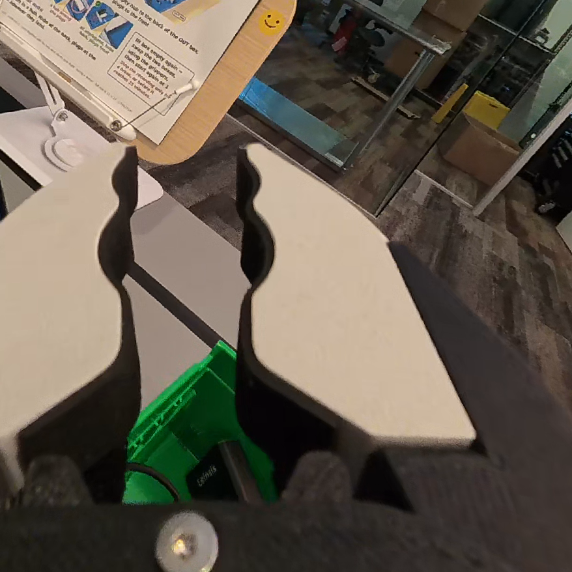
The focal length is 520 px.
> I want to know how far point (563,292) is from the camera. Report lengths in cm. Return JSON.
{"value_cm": 367.4}
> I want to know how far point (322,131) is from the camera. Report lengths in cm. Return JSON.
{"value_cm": 352.9}
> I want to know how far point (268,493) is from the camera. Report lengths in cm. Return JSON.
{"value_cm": 45.1}
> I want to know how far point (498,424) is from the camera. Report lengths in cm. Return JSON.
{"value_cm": 7.5}
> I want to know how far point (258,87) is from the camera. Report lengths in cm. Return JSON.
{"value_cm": 358.8}
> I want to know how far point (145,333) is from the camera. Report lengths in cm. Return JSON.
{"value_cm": 52.5}
